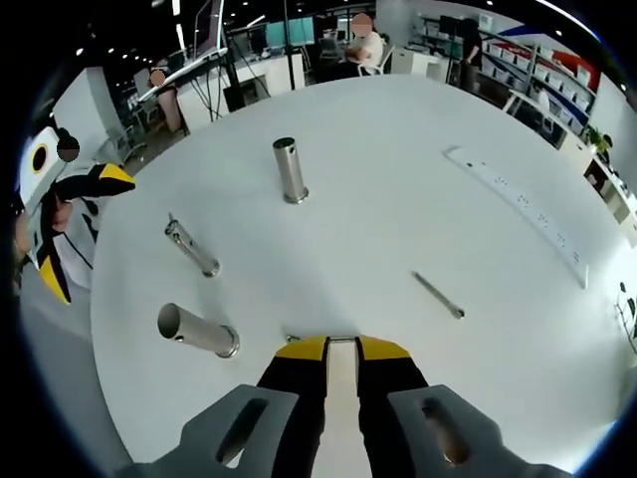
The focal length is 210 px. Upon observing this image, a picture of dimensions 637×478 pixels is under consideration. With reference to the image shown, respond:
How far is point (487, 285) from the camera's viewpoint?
0.146 metres

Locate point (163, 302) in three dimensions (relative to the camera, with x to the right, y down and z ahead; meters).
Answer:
(-0.163, 0.057, 0.150)

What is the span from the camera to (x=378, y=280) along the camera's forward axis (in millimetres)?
157

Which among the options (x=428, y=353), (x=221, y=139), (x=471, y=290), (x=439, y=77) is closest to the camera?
(x=428, y=353)

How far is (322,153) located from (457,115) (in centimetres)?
36.3

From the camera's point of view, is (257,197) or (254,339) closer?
(254,339)

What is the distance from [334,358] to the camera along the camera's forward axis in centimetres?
12.7

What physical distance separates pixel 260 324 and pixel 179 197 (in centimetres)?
21.9

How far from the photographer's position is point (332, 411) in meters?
0.106

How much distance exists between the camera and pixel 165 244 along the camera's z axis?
7.40 inches

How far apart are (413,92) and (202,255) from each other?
60.7 centimetres

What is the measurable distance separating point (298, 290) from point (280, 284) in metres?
0.016

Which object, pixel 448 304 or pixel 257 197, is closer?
pixel 448 304

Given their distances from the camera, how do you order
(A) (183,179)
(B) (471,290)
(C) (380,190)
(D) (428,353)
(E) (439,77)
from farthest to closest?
(E) (439,77), (A) (183,179), (C) (380,190), (B) (471,290), (D) (428,353)

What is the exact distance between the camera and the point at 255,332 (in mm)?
138

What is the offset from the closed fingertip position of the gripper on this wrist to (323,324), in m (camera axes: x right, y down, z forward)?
(-0.010, -0.005, 0.015)

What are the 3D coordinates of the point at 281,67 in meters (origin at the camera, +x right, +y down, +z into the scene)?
(-0.454, -1.567, 1.348)

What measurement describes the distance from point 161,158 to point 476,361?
589 mm

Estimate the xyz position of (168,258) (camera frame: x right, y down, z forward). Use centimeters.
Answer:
(-17.6, 1.6, 17.7)

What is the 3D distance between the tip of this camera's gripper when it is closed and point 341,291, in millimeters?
39

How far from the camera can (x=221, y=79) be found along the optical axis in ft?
3.805

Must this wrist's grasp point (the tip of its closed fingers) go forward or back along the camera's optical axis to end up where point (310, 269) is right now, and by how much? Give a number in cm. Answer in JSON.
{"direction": "forward", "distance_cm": 4.0}

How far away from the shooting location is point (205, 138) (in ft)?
1.082

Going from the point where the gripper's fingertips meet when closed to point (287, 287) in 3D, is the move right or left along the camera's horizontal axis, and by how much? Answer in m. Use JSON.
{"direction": "left", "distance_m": 0.039}

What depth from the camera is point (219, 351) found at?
0.376ft

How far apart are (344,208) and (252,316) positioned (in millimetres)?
126
